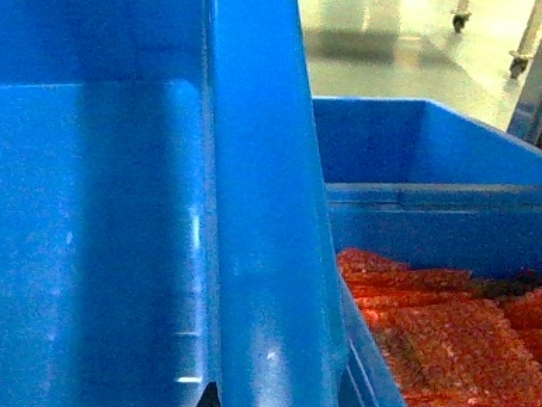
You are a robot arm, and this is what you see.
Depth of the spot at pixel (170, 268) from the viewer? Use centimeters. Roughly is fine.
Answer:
About 26 cm.
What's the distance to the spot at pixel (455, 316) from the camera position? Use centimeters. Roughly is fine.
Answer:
50 cm or so.
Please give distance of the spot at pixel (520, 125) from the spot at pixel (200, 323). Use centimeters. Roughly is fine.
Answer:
The distance is about 80 cm.
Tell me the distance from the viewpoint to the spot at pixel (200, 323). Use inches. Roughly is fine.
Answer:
Depth: 10 in.
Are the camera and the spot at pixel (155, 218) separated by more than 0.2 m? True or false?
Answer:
True.
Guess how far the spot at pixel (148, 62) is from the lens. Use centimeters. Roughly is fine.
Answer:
About 30 cm.
